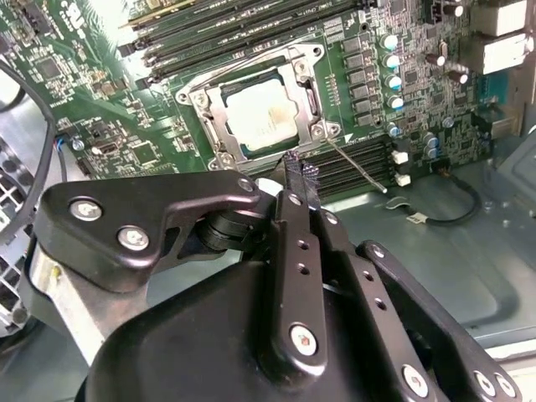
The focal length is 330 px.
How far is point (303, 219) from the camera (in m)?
0.110
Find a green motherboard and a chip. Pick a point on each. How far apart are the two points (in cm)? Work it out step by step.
Green motherboard: at (138, 77), depth ≈ 21.8 cm
Chip: at (47, 66), depth ≈ 21.2 cm
Offset in the image plane ≈ 5.7 cm
Depth offset = 21.8 − 21.2 = 0.6 cm
Straight-line distance = √(offset in the image plane² + depth offset²) = √(5.7² + 0.6²) = 5.7 cm
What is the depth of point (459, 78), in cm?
21.5
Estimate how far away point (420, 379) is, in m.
0.065
